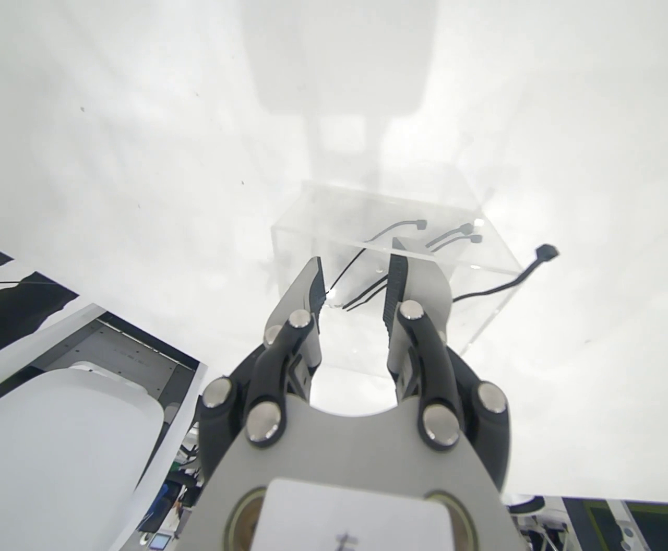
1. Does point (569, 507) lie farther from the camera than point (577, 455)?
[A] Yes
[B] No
[A]
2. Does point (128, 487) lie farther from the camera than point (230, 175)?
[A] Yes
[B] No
[A]
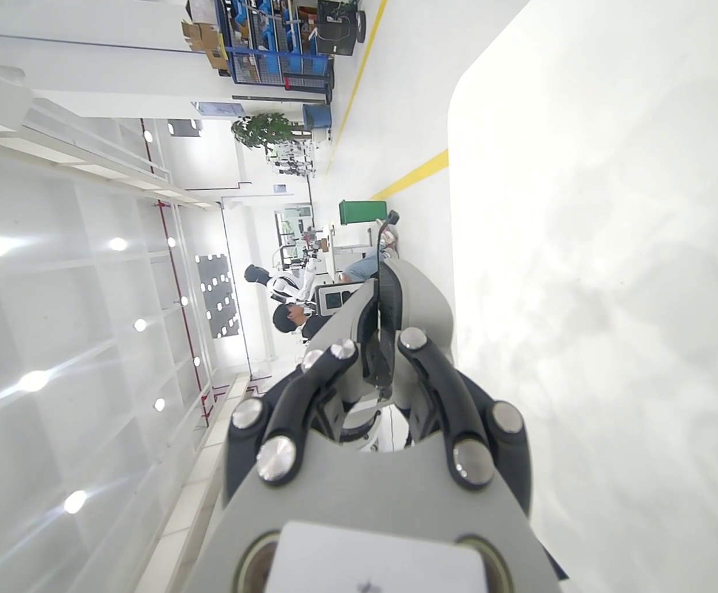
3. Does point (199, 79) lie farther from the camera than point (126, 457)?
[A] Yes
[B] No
[B]
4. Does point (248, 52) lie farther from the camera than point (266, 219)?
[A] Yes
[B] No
[B]
